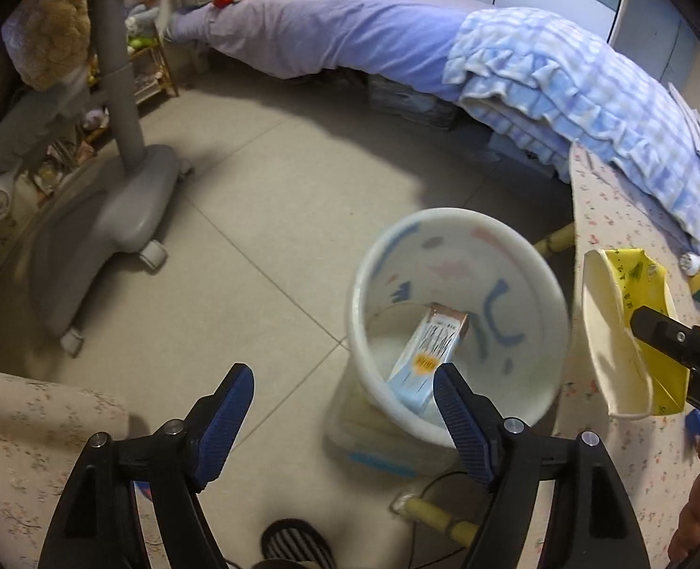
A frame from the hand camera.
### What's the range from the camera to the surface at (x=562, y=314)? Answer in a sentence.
Its depth is about 20.0 centimetres.

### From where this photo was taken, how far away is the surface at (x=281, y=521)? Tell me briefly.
Around 35.6 centimetres.

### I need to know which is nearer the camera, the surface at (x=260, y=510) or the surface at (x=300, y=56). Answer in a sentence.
The closer one is the surface at (x=260, y=510).

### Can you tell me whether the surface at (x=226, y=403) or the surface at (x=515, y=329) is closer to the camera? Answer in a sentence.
The surface at (x=226, y=403) is in front.

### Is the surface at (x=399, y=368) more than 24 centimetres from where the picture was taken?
Yes.

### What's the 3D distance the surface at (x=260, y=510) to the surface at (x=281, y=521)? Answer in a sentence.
I'd say 4.3 centimetres.

